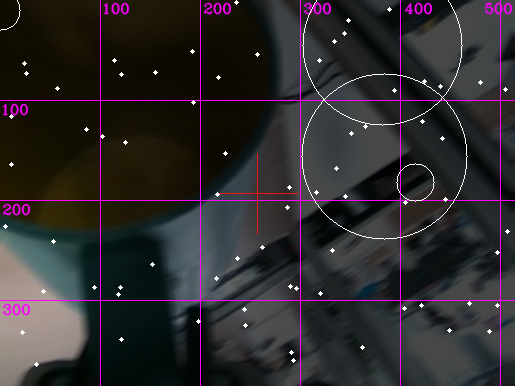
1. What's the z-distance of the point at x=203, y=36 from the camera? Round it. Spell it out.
Six inches.
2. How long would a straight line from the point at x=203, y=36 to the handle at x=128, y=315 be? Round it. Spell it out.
Three inches.
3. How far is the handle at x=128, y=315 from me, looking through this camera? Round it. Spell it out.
Four inches.
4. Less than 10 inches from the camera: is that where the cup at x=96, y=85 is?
Yep.
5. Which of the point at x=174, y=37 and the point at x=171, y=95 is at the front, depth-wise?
The point at x=174, y=37.
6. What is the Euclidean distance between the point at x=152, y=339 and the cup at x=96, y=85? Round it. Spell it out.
Four inches.
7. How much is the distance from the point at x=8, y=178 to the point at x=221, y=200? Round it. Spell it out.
Three inches.
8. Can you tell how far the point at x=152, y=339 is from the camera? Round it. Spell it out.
Four inches.
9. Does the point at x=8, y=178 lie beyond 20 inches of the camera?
Nope.
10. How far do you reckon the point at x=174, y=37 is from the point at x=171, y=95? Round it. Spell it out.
One inch.
